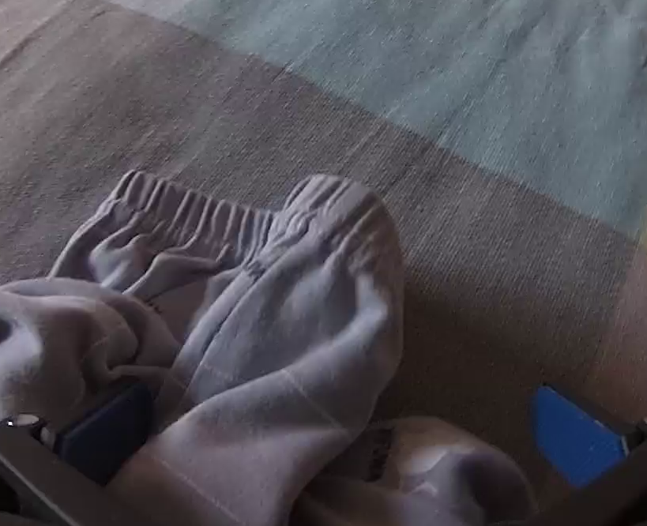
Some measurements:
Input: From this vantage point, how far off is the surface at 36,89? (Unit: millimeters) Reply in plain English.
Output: The distance from the camera to the surface at 36,89 is 251 mm.
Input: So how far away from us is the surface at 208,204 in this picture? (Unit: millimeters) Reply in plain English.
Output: The image puts the surface at 208,204 at a depth of 220 mm.
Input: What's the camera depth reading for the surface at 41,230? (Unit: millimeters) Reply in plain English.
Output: Measured from the camera, the surface at 41,230 is 216 mm away.
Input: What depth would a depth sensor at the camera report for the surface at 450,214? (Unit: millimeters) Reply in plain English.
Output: The camera is separated from the surface at 450,214 by 231 mm.
